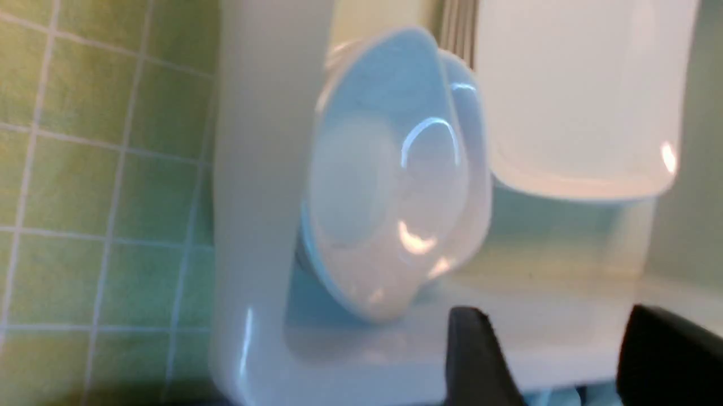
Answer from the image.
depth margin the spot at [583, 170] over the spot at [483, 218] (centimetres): 14
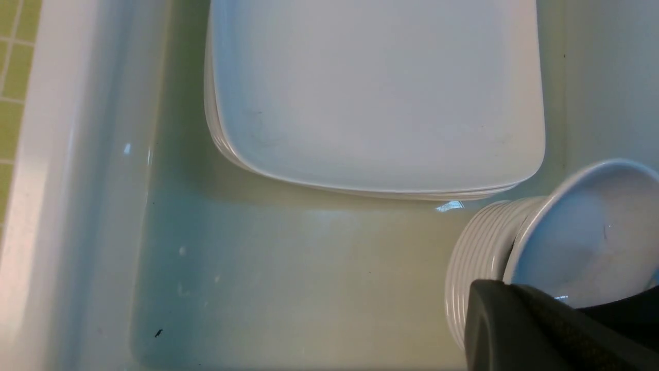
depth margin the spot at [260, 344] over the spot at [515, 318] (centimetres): 22
